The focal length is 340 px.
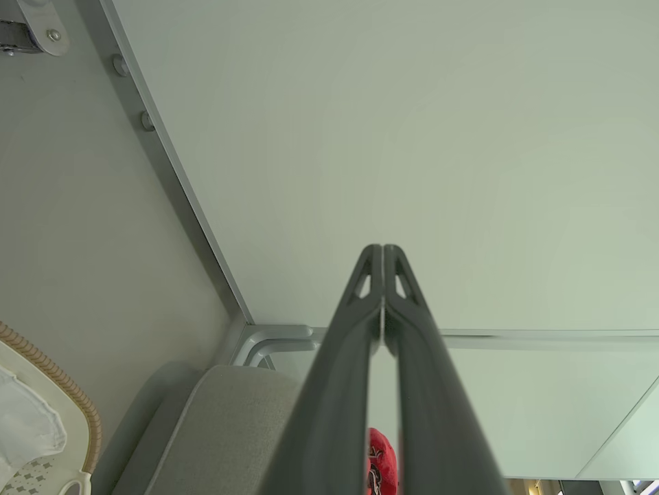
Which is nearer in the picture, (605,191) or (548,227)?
(605,191)

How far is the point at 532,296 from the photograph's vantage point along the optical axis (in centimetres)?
69.2

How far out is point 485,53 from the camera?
436mm

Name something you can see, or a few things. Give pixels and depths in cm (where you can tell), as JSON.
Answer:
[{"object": "basket", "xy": [36, 364], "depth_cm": 34.9}, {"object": "clothing", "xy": [380, 462]}]

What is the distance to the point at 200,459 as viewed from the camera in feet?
1.874

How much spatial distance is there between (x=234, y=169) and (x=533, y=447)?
1.261 meters

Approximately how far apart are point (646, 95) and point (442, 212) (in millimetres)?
353

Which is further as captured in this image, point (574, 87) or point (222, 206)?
point (222, 206)

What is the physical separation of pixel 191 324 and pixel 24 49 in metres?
0.576

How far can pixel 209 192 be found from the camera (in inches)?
26.99

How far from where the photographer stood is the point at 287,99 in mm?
541

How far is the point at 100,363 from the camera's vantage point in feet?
1.923

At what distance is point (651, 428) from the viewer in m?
0.866

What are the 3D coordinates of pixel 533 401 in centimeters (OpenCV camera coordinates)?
(58.4, 44.4, 88.8)

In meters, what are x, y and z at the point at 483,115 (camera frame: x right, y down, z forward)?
(0.241, -0.208, 0.487)

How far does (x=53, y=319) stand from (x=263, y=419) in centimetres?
36.0

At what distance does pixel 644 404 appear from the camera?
2.630 feet

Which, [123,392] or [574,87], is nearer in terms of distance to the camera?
[574,87]
